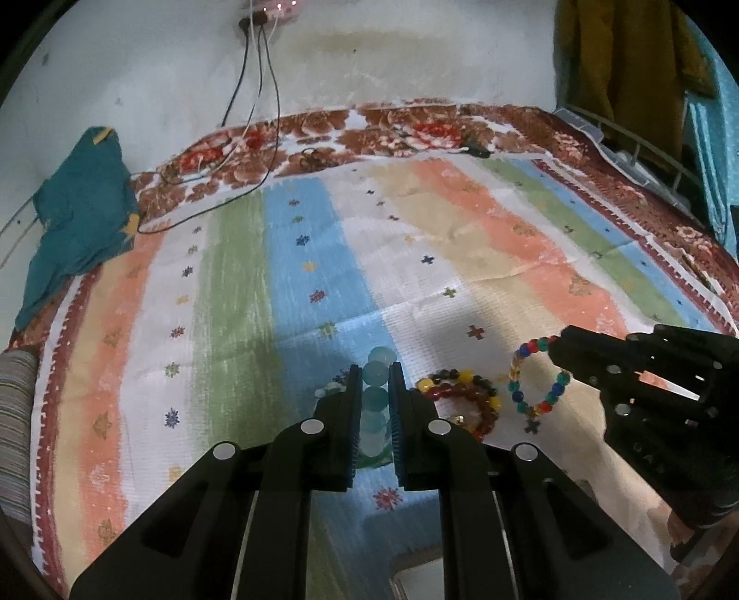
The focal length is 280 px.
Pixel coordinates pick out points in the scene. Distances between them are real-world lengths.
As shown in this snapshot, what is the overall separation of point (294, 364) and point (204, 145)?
77.1 centimetres

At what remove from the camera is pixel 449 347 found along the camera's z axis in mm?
272

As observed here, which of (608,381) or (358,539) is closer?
(608,381)

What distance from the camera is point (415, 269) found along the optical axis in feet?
1.133

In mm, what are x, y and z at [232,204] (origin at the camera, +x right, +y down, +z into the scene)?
(-281, -197, 485)

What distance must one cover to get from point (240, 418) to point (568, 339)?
265 millimetres

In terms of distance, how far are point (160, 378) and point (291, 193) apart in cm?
39.7

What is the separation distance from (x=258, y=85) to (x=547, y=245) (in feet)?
2.751

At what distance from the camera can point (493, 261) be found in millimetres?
354

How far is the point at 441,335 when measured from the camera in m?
0.282

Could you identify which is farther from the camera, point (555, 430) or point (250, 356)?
point (250, 356)

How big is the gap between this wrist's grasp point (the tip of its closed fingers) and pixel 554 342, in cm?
10.5

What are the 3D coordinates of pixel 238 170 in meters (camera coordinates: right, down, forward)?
(-0.333, -0.328, 0.582)

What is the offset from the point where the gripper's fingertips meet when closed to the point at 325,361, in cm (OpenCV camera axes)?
(-4.8, 2.0, 13.9)

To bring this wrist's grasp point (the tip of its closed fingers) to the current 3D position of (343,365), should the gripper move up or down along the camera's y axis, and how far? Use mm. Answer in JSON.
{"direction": "down", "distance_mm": 23}

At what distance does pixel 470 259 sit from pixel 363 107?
66.0cm

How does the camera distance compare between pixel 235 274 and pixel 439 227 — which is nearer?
pixel 235 274

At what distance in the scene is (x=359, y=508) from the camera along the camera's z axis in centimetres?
17.8

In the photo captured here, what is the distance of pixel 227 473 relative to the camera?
0.053 metres

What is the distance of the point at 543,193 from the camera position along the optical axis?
0.520 metres

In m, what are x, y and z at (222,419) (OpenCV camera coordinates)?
(-0.142, 0.107, 0.223)

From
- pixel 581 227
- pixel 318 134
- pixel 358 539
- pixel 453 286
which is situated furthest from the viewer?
pixel 318 134

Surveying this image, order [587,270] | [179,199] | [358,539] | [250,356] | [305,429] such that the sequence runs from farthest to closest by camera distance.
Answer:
1. [179,199]
2. [587,270]
3. [250,356]
4. [358,539]
5. [305,429]

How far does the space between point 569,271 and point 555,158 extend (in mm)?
629

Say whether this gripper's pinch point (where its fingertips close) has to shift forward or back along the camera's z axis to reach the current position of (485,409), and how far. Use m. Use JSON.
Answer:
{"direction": "forward", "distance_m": 0.097}

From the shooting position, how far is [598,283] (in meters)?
0.331

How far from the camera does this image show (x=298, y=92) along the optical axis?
0.646 m
